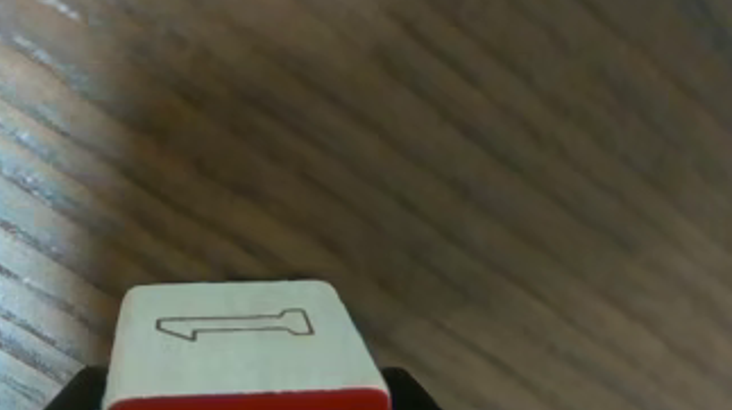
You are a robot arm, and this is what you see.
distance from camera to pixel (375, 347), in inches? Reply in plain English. Along the camera's viewing axis, pixel (375, 347) is 4.6 in out.
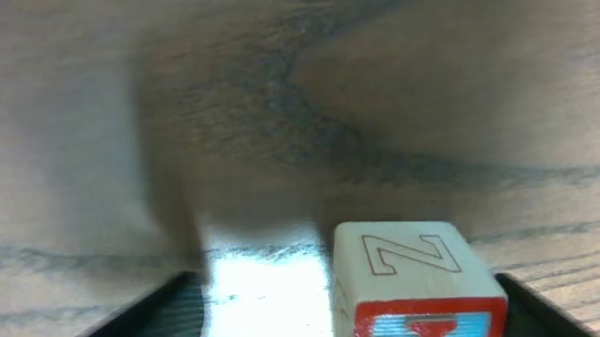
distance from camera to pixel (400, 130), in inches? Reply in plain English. Along the camera's viewing axis, pixel (400, 130) is 3.7 in out.
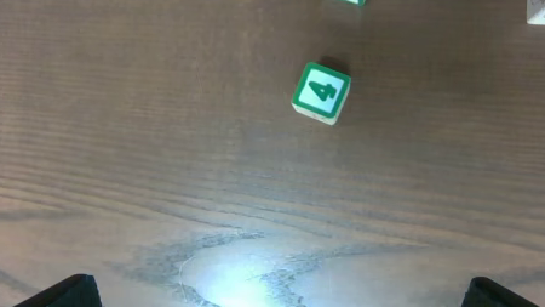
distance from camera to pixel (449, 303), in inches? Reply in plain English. Along the camera's viewing axis, pixel (449, 303) is 10.2 in out.
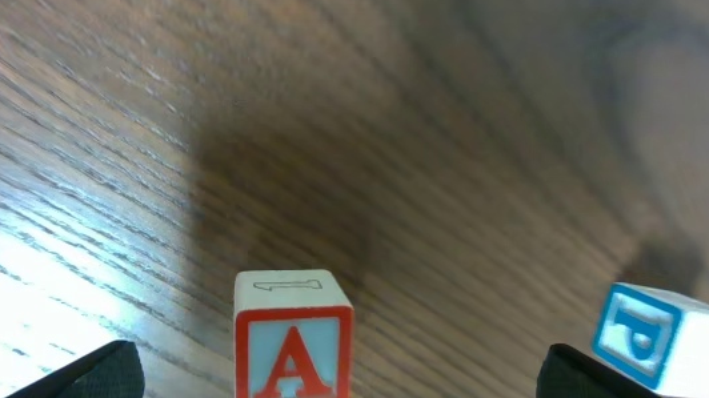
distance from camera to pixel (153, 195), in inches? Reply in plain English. Along the camera's viewing axis, pixel (153, 195) is 4.9 in out.
